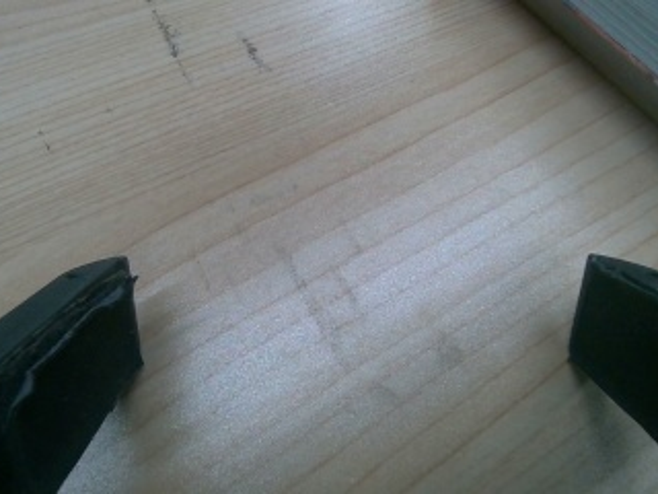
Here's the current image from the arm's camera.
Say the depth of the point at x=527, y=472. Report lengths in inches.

I'd say 3.5 inches.

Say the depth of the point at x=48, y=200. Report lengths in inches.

I'd say 4.4 inches.

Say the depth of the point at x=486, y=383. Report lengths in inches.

I'd say 3.8 inches.

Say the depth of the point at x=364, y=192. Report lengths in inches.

I'd say 4.5 inches.

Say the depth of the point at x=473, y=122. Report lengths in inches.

I'd say 4.9 inches.

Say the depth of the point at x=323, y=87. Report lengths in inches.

I'd say 5.1 inches.

